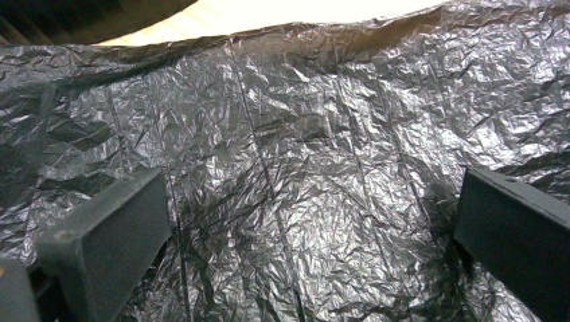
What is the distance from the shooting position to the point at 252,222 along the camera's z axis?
0.099 metres

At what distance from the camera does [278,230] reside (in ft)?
0.321

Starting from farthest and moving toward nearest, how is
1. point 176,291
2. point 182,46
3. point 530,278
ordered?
1. point 182,46
2. point 176,291
3. point 530,278

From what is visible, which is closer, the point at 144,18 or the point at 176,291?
the point at 176,291

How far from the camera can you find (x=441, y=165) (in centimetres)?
10.2

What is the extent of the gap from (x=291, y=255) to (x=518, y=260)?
0.192 ft

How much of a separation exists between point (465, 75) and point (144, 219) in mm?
121

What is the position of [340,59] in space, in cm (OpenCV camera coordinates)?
(2.2, -4.0, 11.6)

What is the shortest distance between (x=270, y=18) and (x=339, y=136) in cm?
7.4

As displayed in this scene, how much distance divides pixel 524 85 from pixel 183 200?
0.132 meters

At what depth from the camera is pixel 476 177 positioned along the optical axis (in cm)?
7.4

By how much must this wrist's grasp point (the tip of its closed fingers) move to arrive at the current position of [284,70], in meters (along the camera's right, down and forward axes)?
(-0.009, -0.043, 0.005)

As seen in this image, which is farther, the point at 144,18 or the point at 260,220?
the point at 144,18

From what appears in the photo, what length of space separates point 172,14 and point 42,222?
0.107 meters

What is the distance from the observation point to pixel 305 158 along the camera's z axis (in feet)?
0.354

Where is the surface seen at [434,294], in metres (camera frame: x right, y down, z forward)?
(0.046, 0.041, 0.088)

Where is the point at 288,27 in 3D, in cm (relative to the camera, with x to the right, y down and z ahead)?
(0.2, -5.5, 12.1)

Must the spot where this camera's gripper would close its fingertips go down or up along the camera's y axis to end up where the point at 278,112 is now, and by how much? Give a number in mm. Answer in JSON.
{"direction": "up", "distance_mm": 25}

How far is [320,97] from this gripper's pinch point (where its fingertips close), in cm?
3.2

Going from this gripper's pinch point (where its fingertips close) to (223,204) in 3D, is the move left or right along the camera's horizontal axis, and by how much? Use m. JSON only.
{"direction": "left", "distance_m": 0.030}

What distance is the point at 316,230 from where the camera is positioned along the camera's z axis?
96 millimetres

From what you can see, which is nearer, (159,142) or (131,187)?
(131,187)

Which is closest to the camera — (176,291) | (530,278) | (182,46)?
(530,278)

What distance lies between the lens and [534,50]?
111 mm

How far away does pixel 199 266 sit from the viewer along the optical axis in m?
0.094

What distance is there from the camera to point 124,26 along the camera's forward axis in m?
0.138

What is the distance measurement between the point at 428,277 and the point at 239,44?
0.109m
